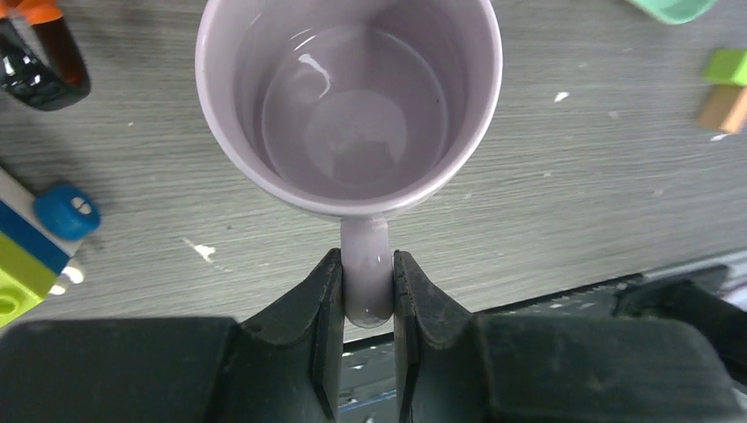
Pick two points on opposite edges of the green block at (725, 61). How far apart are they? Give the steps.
Physical size ≈ 2.9 cm
Opposite edges: (725, 49), (725, 84)
Size in the image = 84 − 49 = 35 px
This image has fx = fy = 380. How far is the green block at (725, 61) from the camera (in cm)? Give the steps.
Distance from the camera = focal length × physical size / size in the image = 380 × 2.9 / 35 = 31.5 cm
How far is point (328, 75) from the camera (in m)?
0.16
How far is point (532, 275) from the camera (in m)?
0.36
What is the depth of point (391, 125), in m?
0.16
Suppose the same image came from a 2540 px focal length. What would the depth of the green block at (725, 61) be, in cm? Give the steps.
Distance from the camera = focal length × physical size / size in the image = 2540 × 2.9 / 35 = 210.5 cm
